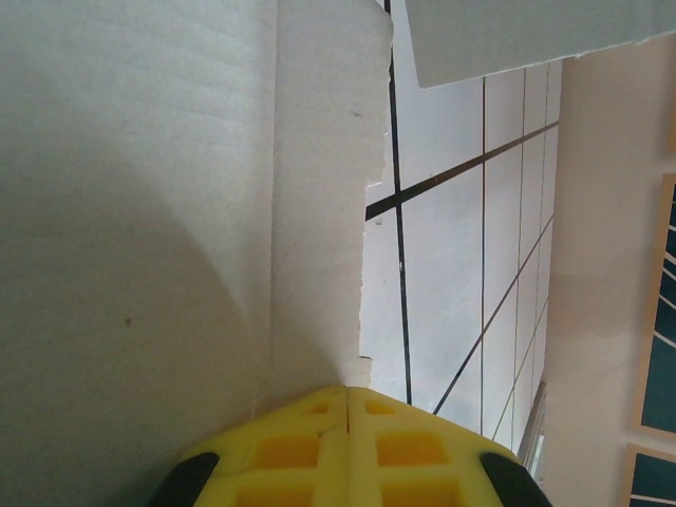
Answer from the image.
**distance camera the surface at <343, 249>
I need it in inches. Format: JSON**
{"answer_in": 4.0}

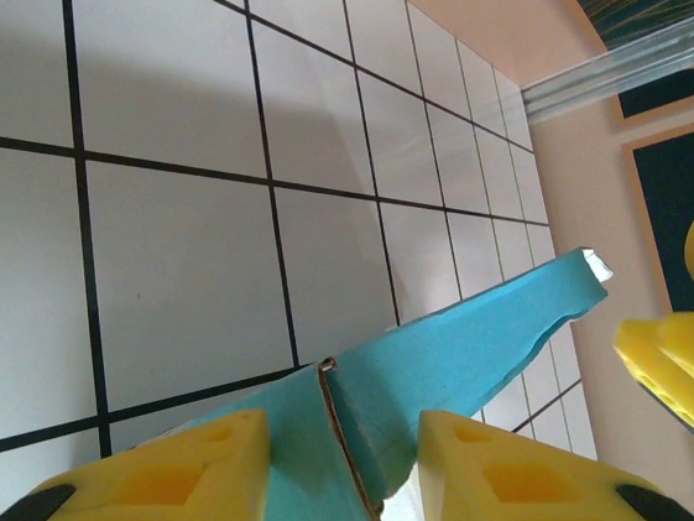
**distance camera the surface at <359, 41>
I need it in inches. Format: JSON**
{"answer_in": 14.3}

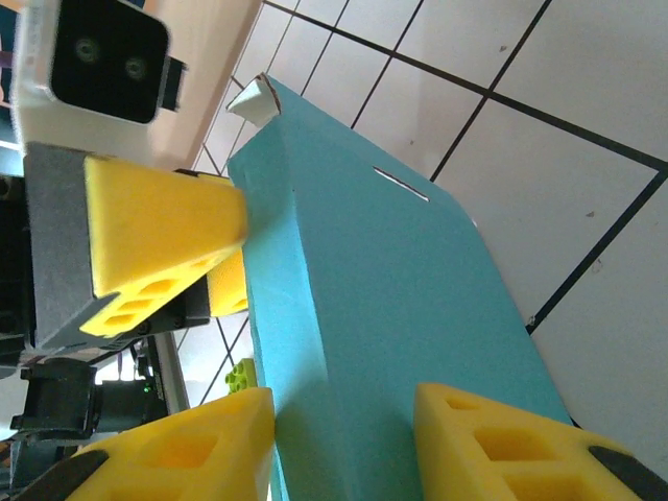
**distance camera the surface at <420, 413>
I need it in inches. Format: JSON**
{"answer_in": 3.3}

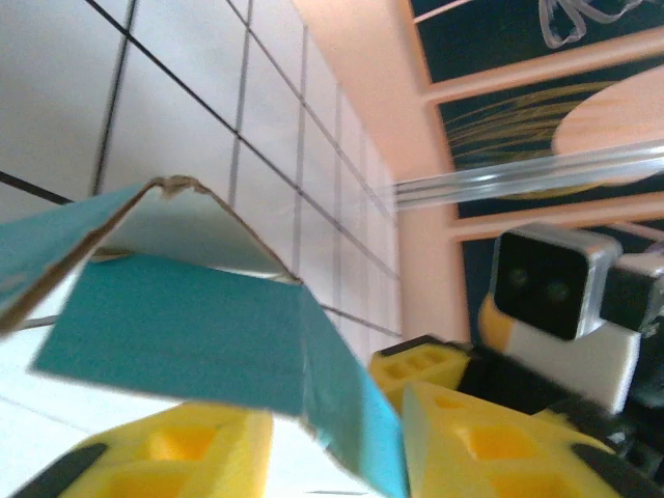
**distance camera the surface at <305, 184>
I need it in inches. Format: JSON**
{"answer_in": 15.9}

